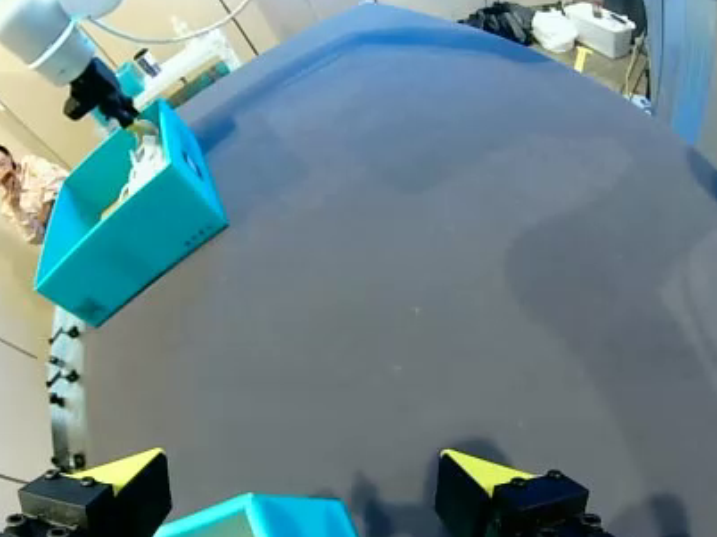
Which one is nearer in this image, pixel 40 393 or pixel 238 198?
pixel 238 198

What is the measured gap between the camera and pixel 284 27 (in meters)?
1.955

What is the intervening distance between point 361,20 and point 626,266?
90.8 centimetres

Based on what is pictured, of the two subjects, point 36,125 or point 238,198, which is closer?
point 238,198

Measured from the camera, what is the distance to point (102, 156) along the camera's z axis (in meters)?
0.662

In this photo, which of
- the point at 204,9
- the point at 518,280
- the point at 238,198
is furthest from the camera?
the point at 204,9

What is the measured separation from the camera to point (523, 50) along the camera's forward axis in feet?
1.906

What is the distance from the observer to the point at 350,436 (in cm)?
31.7

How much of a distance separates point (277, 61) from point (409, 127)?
552 millimetres

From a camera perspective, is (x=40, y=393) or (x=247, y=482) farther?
(x=40, y=393)

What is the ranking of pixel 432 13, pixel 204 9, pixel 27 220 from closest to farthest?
pixel 27 220, pixel 204 9, pixel 432 13

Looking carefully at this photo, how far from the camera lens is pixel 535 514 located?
0.205 ft

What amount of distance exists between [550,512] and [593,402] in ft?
0.874

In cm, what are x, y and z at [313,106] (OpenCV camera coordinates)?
(-7.6, -30.7, 66.0)

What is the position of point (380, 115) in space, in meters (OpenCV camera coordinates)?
(0.041, -0.247, 0.573)

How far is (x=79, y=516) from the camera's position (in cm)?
4.8

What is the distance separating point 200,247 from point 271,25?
2042 mm

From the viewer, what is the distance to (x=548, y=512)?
0.206ft

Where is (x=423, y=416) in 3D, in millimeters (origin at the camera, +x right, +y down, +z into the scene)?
(60, 127, 309)

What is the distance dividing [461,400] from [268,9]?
7.703 ft

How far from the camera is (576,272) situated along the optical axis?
33.6 centimetres

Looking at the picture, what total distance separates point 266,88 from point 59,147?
7.666 feet

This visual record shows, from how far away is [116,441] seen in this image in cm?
38.5
